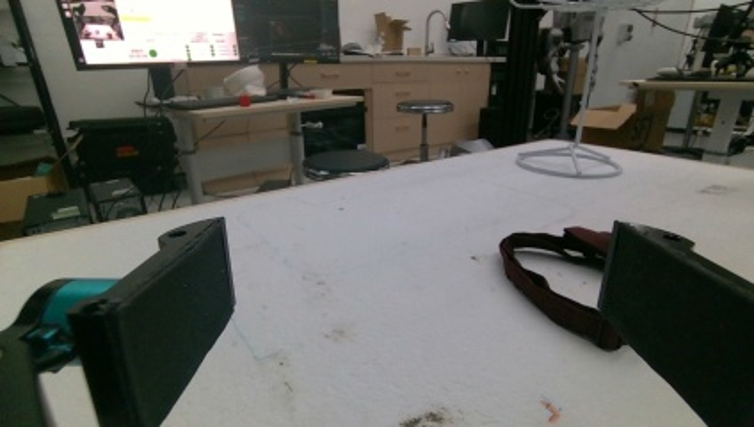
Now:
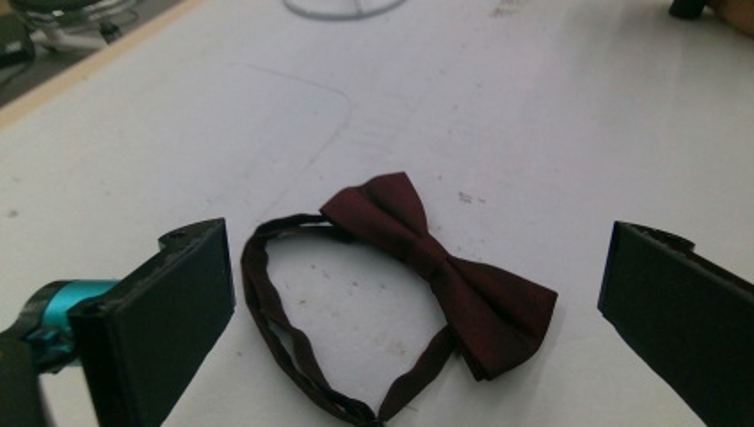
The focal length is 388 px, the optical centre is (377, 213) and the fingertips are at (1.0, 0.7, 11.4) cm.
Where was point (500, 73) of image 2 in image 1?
[710, 218]
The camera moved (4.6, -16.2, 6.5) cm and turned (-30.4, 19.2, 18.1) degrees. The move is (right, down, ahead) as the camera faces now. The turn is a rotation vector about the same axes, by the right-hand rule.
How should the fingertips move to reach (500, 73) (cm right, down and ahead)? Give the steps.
Same point in image 1: (710, 218)
Lens distortion: small
Corrected for the turn = (710, 218) rotated by (30.4, -19.2, -18.1) degrees = (524, -74)
Disparity in y = -74 - 73 = -147 px
Pixels from centre = -74 - 213 = -287 px
Depth = (focal length · move down - pixels from centre · move ahead) / disparity = (388 · (-16.2) - (-287) · 6.5) / (-147) = (-6285.6 - (-1865.5)) / (-147) = -4420.1 / (-147) = 30.1 cm
Right of the camera = (x - centre x) · depth / focal length = (500 - 377) · 30.1 / 388 = 9.5 cm
Down from the camera = (y - centre y) · depth / focal length = (73 - 213) · 30.1 / 388 = -10.9 cm
Offset = (right, down, depth) - fingertips = (9.5, -10.9, 30.1) - (1.0, 0.7, 11.4) = (8.5, -11.6, 18.7) cm
Would closing now pinch that exact spot? no
